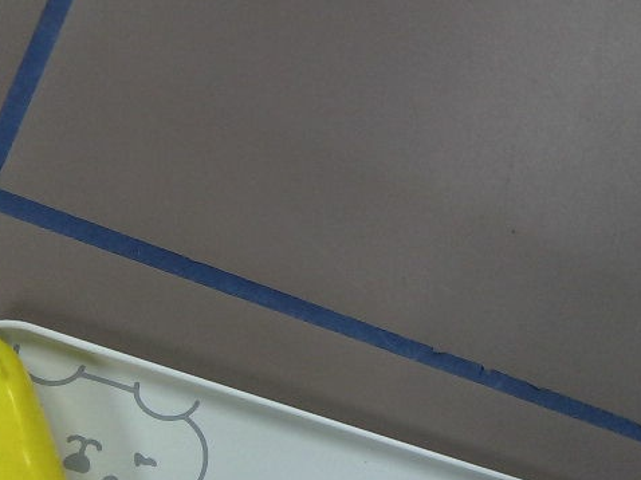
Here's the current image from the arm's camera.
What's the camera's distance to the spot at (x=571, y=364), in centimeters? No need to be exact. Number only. 35
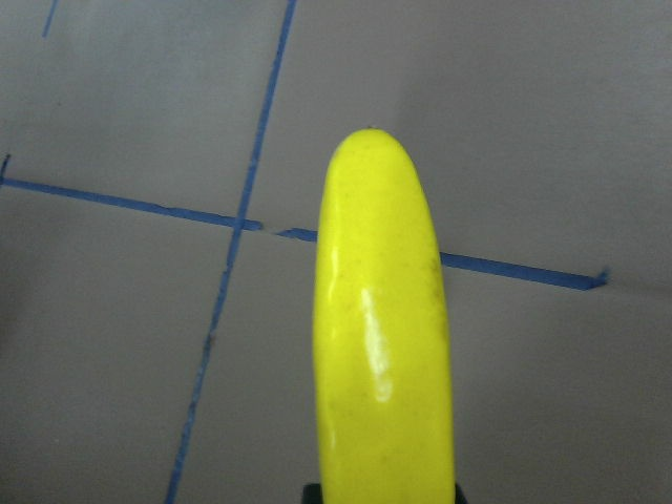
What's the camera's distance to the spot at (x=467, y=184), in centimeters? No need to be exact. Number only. 38
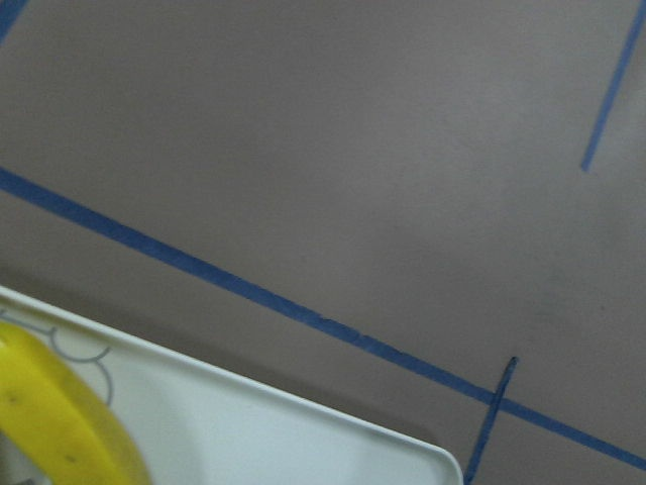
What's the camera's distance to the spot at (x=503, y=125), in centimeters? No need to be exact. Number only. 34
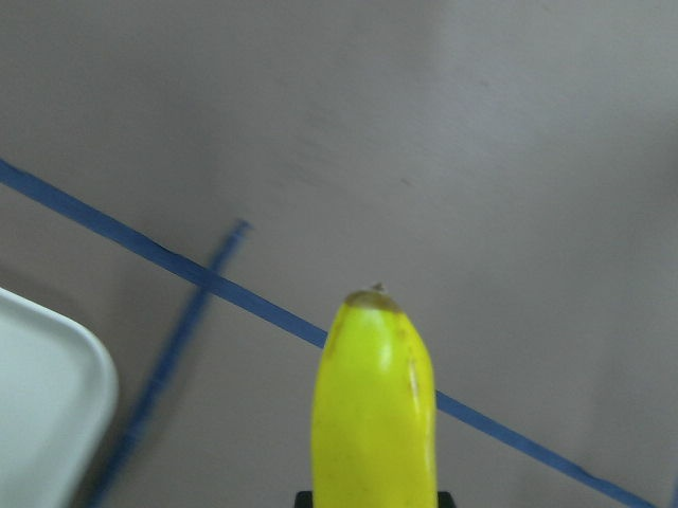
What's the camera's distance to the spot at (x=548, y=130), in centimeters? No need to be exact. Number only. 35
